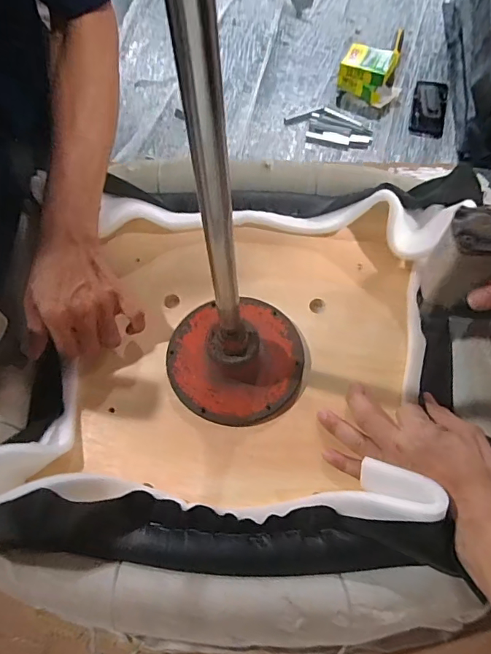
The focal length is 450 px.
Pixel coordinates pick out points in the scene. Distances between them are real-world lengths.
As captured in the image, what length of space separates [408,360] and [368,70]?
0.937 meters

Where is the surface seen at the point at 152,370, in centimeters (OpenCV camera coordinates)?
(-10.2, 5.2, 48.9)

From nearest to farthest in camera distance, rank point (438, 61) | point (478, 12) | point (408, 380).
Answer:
1. point (408, 380)
2. point (478, 12)
3. point (438, 61)

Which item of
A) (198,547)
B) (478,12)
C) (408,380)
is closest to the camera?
(198,547)

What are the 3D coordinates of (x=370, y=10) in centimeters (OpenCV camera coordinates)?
(34.6, -85.3, 134.4)

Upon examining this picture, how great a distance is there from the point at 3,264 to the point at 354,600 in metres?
0.578

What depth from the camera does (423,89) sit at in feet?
3.755

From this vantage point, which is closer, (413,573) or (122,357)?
(413,573)

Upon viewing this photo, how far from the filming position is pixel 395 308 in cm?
51.9

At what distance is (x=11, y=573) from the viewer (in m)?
0.377

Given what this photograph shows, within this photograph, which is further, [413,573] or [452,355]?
[452,355]

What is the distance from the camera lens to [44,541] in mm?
388

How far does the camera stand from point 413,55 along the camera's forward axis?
122.9 cm

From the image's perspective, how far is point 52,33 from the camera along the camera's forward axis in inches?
18.89

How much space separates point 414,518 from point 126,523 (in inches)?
10.15

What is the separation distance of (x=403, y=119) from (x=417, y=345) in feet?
2.746

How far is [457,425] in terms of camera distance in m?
0.396

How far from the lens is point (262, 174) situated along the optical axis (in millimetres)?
589

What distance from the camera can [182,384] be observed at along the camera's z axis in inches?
18.43

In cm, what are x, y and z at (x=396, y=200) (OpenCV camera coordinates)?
(17.2, -13.7, 52.8)

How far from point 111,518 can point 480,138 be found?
1.111 meters

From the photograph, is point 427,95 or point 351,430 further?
point 427,95

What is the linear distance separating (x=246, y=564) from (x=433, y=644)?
19.6 cm
